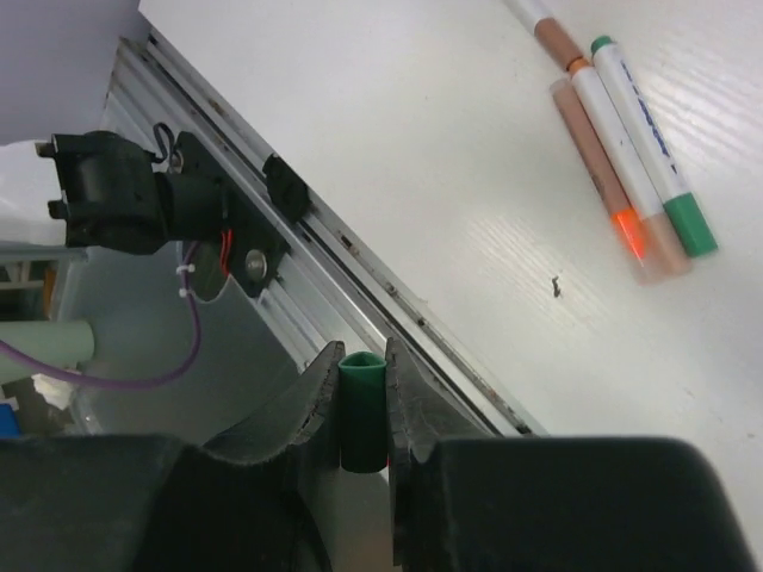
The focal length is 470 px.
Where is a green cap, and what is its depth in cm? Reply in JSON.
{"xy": [684, 213], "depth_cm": 22.1}
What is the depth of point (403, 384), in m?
0.10
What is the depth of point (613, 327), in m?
0.25
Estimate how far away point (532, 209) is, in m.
0.28
